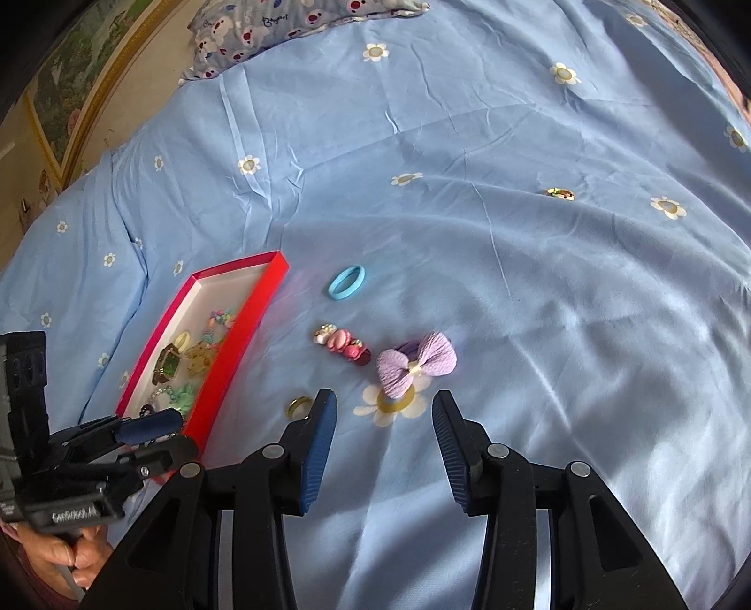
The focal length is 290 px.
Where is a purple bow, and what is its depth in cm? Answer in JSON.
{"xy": [436, 356], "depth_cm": 16.7}
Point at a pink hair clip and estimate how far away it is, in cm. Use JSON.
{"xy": [340, 341], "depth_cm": 21.0}
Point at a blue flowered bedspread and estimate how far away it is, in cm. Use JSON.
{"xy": [595, 318], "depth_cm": 14.5}
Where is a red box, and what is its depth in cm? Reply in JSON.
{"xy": [243, 286], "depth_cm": 35.0}
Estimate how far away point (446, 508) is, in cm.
11.3
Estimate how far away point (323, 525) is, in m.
0.122
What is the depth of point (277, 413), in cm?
19.7
